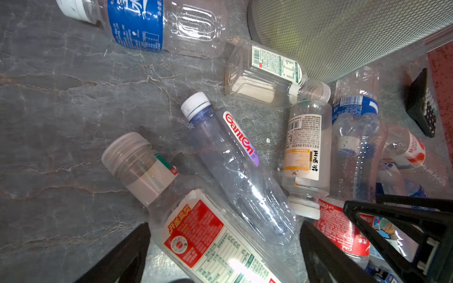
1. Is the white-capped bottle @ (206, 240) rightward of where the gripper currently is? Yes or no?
No.
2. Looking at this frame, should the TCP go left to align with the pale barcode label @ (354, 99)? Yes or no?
No.
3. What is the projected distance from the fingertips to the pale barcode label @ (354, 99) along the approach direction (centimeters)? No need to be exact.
20 cm along the approach axis.
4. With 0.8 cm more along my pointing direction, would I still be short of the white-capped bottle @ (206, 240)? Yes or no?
Yes.
